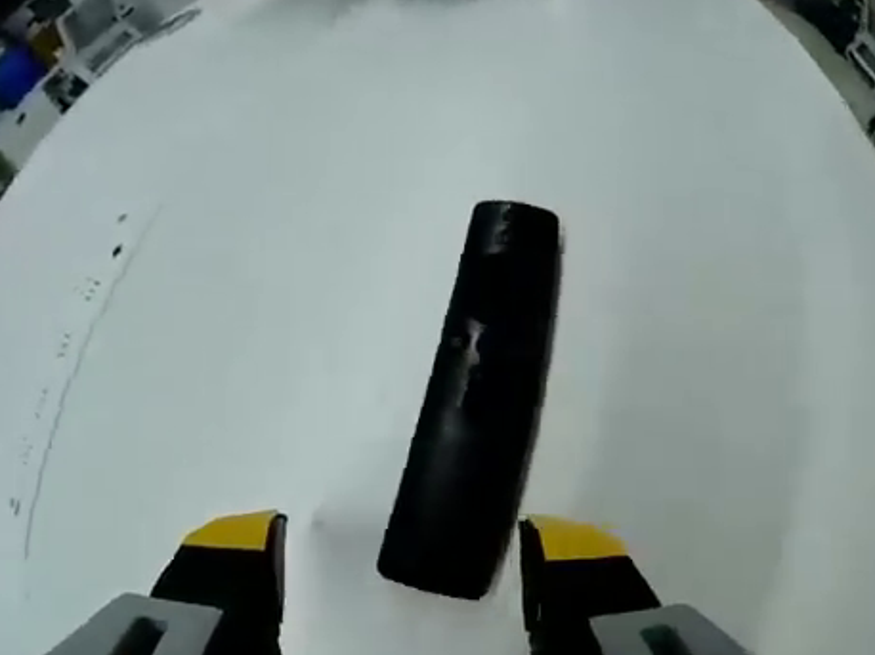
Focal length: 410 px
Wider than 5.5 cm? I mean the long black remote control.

No

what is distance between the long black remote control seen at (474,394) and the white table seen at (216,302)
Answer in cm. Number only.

13.6

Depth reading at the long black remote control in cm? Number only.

13.5

